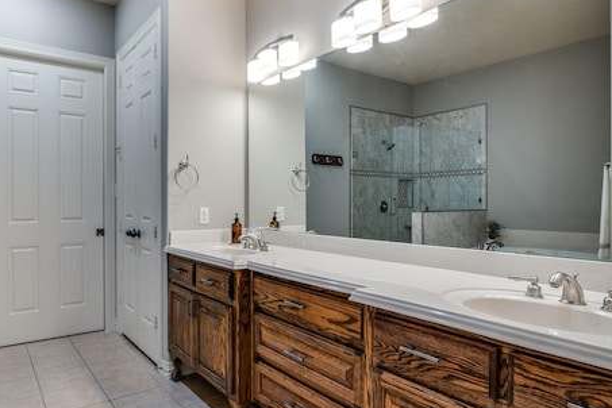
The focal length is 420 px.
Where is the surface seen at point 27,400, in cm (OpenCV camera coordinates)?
(-157, 111, 229)

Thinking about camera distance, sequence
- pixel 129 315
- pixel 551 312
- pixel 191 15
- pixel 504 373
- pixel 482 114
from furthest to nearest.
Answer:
pixel 129 315 > pixel 191 15 > pixel 482 114 > pixel 551 312 > pixel 504 373

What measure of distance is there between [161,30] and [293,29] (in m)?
0.87

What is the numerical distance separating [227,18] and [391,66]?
139 cm

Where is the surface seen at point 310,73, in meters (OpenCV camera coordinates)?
(0.02, -0.76, 2.42)

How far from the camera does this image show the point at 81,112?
10.9 feet

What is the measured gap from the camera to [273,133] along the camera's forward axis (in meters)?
2.72

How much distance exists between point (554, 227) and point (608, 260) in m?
0.18

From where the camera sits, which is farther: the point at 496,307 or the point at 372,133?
the point at 372,133

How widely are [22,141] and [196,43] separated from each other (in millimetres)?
1632

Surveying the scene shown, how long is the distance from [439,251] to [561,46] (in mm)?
856

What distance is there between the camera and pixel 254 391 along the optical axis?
1.93m

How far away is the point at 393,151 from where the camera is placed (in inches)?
79.5

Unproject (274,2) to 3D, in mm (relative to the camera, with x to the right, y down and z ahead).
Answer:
(-205, -1296, 2636)

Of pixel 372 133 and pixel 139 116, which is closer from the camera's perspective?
pixel 372 133

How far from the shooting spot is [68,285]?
330cm

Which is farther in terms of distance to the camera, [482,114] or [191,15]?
[191,15]

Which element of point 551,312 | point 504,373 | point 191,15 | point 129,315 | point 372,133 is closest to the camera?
point 504,373

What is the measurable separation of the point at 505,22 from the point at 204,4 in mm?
1898

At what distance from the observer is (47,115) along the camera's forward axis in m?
3.18

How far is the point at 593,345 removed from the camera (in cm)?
87

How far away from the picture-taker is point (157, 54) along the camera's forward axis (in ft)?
8.69

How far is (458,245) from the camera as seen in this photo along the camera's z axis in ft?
5.71
